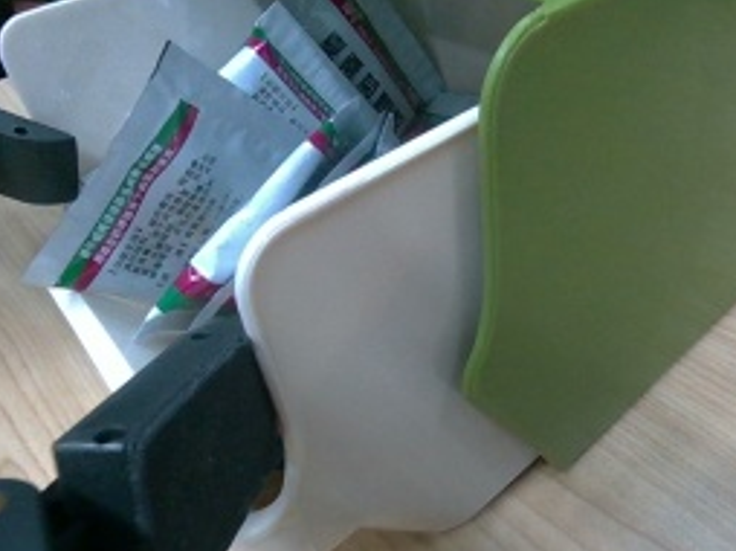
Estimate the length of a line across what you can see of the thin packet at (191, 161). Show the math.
True span ≈ 6.5 cm
Edges: (107, 295), (237, 89)
Apparent span = √((237 - 107)² + (295 - 89)²) = 244 px
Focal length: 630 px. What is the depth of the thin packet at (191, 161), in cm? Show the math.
Distance from the camera = focal length · true span / apparent span = 630 · 6.5 / 244 = 16.8 cm
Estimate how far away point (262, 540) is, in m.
0.105
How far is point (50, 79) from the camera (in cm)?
16.2
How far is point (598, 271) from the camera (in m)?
0.135
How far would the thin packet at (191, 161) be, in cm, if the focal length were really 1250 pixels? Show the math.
Distance from the camera = focal length · true span / apparent span = 1250 · 6.5 / 244 = 33.3 cm
